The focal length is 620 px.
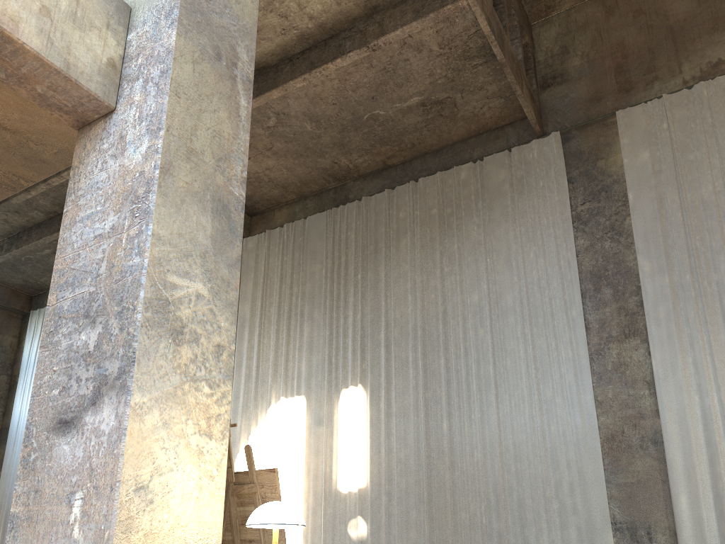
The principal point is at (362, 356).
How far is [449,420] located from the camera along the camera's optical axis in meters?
11.0

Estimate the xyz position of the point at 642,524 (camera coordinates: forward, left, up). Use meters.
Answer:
(9.15, -4.12, -2.47)

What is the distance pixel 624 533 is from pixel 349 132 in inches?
351

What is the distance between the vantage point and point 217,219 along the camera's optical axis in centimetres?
326

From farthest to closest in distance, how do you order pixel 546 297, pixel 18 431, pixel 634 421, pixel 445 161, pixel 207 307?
pixel 18 431, pixel 445 161, pixel 546 297, pixel 634 421, pixel 207 307

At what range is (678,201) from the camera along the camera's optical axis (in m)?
9.98

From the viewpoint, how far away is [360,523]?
37.2ft

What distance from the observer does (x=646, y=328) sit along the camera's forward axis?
32.5ft

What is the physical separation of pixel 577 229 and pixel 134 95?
923 centimetres

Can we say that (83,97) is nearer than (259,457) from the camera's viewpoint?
Yes

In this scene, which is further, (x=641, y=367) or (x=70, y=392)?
(x=641, y=367)

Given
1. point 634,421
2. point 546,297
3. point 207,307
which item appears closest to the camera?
point 207,307

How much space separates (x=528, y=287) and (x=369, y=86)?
15.3 feet

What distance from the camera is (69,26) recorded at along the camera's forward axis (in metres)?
3.13

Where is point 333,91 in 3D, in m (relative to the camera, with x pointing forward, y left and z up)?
(11.49, 0.54, 4.88)

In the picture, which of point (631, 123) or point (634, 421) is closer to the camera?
point (634, 421)

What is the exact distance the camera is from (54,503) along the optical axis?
2644 mm

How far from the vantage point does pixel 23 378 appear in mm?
18612

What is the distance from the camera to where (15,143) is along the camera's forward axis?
14.4 feet

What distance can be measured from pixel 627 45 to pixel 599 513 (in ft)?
27.8

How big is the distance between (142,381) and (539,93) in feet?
38.5

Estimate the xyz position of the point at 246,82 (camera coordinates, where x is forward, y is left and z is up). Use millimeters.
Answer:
(3687, 690, 1621)

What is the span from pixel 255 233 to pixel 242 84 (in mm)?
11920
